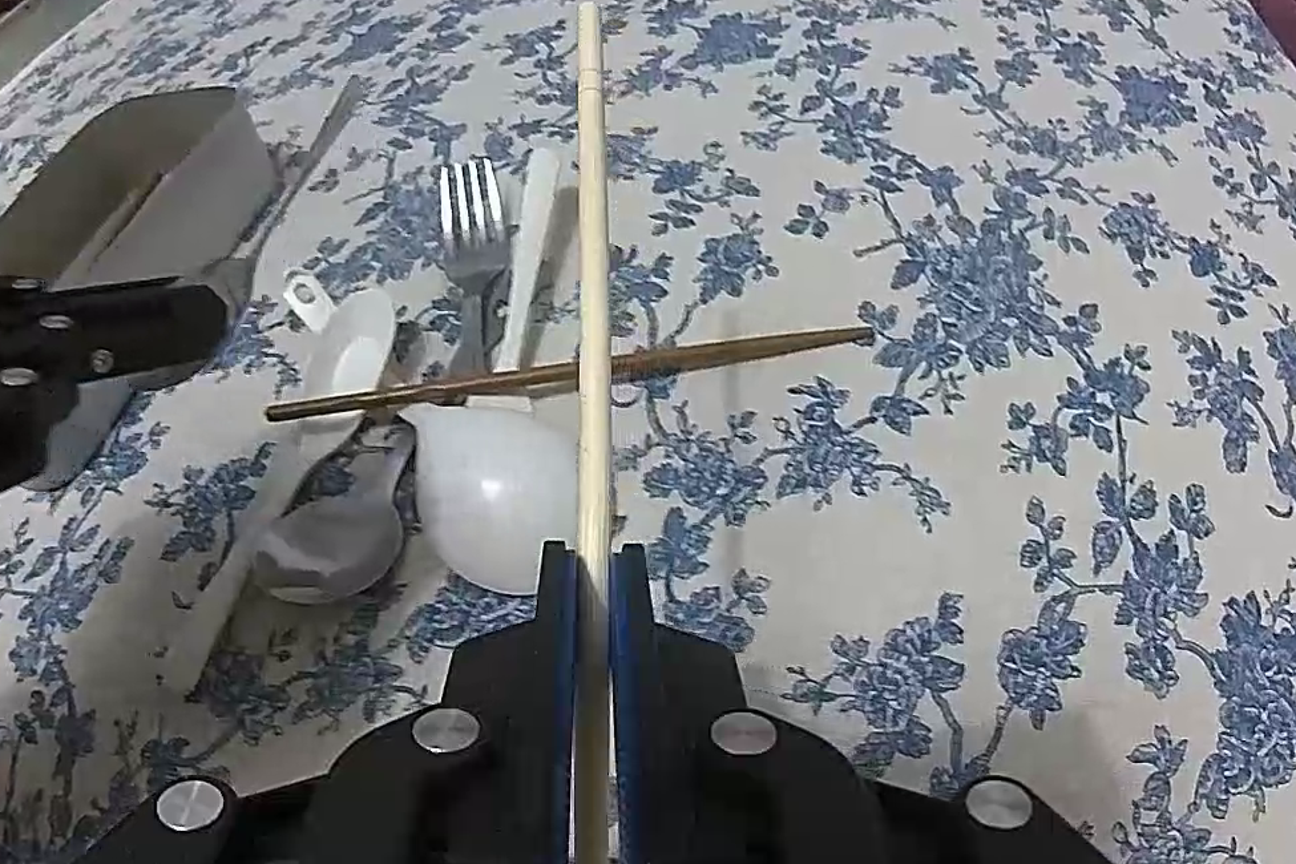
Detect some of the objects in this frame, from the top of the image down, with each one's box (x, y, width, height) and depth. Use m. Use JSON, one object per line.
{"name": "metal fork", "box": [440, 156, 70, 219], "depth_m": 0.330}
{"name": "brown wooden chopstick", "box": [265, 326, 607, 97], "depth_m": 0.270}
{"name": "metal spoon", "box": [255, 424, 161, 181], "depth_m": 0.230}

